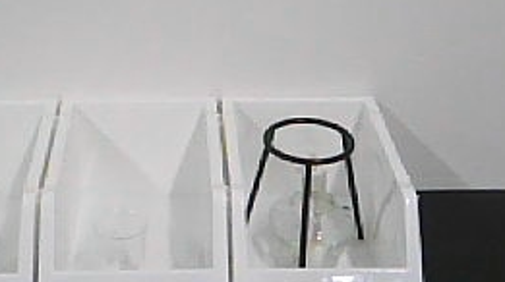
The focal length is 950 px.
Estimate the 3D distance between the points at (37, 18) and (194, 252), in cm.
27.0
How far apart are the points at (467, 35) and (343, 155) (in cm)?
16.9
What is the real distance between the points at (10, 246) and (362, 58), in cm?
38.8
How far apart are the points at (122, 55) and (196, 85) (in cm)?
8.0
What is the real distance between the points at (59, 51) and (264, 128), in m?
0.217
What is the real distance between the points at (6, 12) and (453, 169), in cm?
48.4
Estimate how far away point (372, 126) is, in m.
0.935
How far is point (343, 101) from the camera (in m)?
0.951
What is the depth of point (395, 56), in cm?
94.0
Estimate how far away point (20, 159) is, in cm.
96.2
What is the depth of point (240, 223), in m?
0.783
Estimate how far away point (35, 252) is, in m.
0.779
